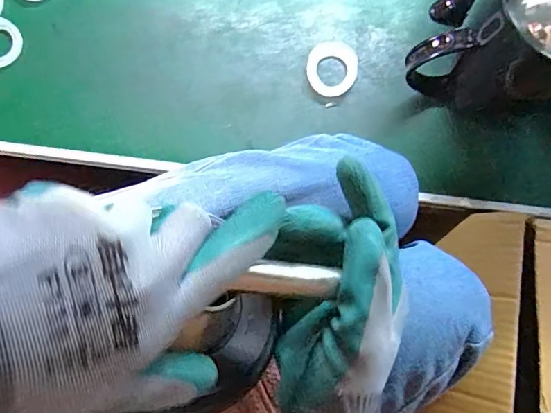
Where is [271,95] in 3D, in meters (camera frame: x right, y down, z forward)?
(-0.005, -0.124, 0.523)

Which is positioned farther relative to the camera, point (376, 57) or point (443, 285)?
point (376, 57)

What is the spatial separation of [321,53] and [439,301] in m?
0.32

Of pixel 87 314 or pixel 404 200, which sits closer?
pixel 87 314

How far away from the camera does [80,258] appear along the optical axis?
0.17 meters

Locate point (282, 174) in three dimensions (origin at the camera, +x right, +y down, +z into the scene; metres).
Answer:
(0.005, -0.025, 0.370)

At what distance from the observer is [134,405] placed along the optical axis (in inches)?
8.24

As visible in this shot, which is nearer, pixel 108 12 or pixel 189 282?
pixel 189 282

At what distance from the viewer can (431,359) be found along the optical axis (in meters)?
0.34

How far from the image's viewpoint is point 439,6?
0.55m

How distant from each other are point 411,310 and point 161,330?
20.0cm

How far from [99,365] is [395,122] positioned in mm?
431

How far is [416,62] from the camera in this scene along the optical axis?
43.9cm

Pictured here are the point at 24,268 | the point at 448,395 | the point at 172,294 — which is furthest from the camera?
the point at 448,395

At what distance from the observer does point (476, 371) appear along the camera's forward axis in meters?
0.45

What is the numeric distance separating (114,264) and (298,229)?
0.366 feet

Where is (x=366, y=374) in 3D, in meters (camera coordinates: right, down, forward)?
(0.048, 0.089, 0.255)

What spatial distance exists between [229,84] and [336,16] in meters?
0.15

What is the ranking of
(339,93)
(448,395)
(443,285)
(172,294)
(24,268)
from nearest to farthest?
(24,268), (172,294), (443,285), (448,395), (339,93)

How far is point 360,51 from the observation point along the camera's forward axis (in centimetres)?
53.7

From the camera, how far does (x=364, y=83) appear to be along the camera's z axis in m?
0.53

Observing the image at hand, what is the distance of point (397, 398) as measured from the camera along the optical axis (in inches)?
13.40

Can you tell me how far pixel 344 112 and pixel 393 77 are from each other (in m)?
0.07
